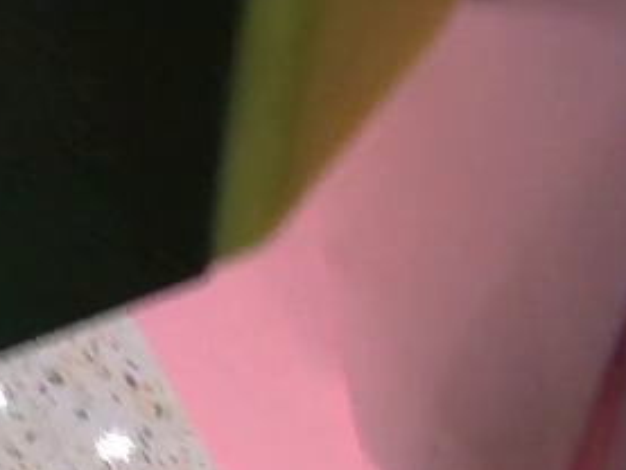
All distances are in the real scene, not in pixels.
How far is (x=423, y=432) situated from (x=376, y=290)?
19 mm

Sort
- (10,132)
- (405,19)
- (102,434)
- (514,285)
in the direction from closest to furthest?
(10,132) → (405,19) → (514,285) → (102,434)

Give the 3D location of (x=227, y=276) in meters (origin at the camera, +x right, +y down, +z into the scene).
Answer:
(-0.012, 0.006, 0.123)

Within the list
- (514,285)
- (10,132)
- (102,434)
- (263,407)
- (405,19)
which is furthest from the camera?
(102,434)

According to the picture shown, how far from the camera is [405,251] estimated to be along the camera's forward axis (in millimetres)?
106

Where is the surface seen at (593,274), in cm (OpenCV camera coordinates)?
(2.8, 0.4, 9.4)

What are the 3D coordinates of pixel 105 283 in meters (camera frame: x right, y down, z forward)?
(-0.015, 0.004, 0.063)

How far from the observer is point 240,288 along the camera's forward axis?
122 mm

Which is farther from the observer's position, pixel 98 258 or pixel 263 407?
pixel 263 407

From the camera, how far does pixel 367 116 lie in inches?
3.02

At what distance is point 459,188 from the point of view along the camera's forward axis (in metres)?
0.099

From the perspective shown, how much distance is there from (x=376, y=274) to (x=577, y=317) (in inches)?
0.95

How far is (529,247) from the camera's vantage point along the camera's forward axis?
9.7 cm

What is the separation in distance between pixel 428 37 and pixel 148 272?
0.036 m

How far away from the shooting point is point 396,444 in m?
0.114

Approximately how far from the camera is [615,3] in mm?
85

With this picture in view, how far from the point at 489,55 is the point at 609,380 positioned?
3.6cm

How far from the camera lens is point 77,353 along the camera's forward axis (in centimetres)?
14.8

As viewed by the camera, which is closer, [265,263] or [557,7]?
[557,7]

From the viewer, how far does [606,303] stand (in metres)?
0.093

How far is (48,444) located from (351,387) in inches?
2.95

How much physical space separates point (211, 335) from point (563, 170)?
0.057 metres

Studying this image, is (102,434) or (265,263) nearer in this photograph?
(265,263)
